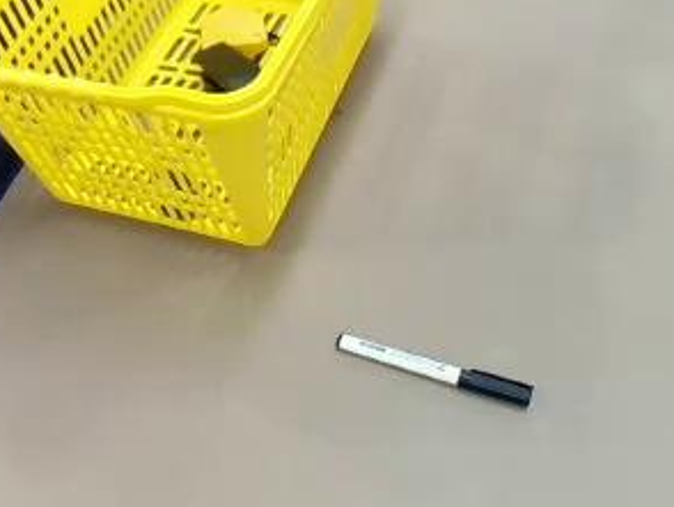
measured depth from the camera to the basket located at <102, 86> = 0.462 metres
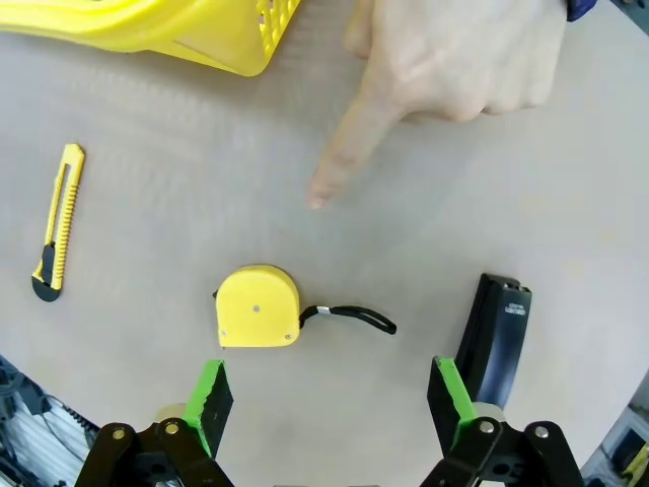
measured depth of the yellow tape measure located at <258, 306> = 0.248 metres
